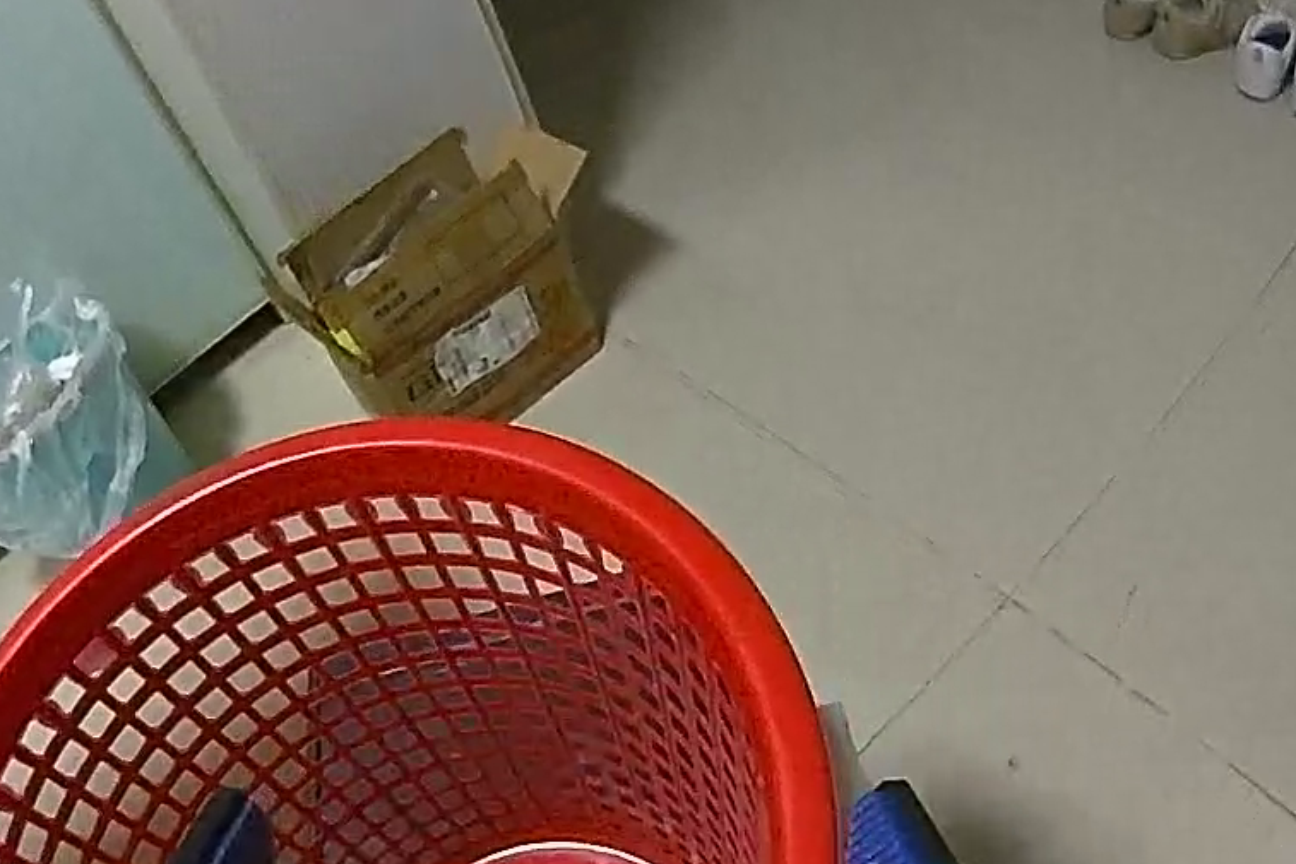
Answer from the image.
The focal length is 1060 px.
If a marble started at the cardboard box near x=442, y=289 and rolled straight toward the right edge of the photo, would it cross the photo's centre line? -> Yes
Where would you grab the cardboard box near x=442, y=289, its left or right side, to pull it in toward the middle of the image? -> Right
